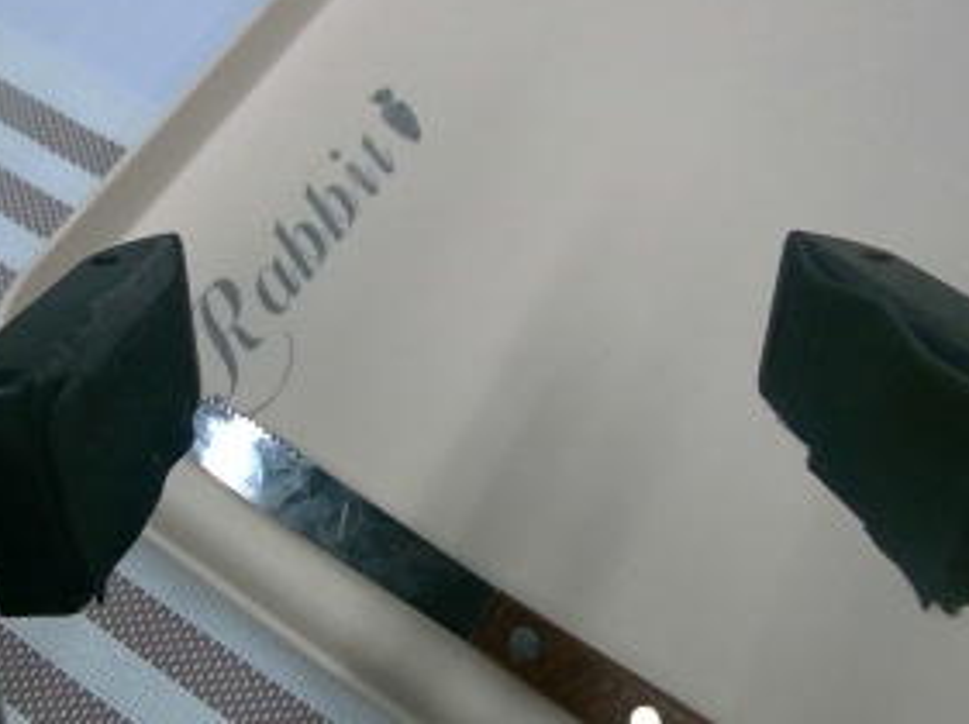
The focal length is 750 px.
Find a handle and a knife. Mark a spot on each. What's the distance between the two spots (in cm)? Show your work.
Handle: pixel (581, 680), depth ~ 15.4 cm
Knife: pixel (246, 456), depth ~ 17.3 cm
Offset in the image plane ~ 8.5 cm
Depth offset = 17.3 - 15.4 = 1.9 cm
Distance = sqrt(offset in the image plane**2 + depth offset**2) = sqrt(8.5**2 + 1.9**2) = 8.7 cm
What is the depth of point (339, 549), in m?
0.165
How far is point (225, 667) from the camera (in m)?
0.162
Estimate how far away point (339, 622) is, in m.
0.159
